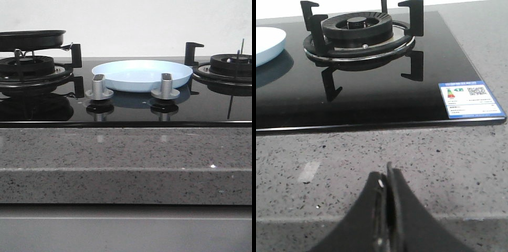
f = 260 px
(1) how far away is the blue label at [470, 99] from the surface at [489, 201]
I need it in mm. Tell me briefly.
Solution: Roughly 110 mm in a straight line.
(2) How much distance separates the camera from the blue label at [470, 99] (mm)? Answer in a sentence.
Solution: I'd estimate 243 mm.
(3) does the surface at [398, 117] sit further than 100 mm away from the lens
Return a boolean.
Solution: True
